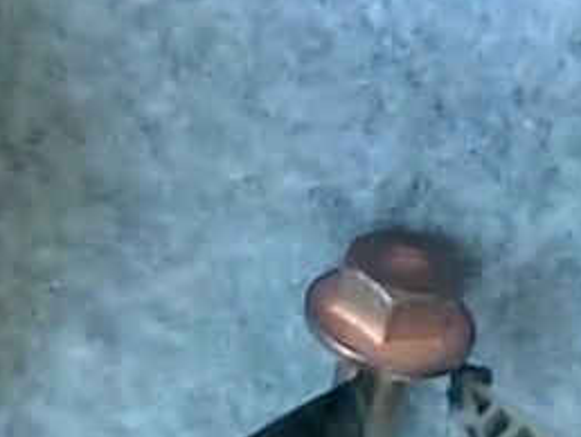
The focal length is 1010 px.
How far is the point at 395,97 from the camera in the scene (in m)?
0.116

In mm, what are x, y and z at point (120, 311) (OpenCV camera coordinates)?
(-21, 12, 132)

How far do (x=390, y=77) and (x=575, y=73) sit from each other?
2.1 centimetres

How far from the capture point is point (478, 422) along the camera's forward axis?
0.114m

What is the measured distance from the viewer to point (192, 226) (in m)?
0.126

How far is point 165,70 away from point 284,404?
48mm

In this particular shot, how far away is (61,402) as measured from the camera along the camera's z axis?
0.456 ft

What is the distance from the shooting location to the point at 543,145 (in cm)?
11.7

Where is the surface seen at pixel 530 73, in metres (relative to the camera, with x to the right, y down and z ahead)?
(0.027, -0.017, 0.114)

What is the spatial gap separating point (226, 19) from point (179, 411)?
54 mm

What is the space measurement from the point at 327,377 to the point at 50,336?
1.40 inches

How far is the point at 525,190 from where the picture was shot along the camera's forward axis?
120mm

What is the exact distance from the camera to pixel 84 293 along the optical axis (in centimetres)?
13.1

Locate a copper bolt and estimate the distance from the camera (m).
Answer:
[390,314], 0.114 m

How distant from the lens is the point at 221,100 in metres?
0.118
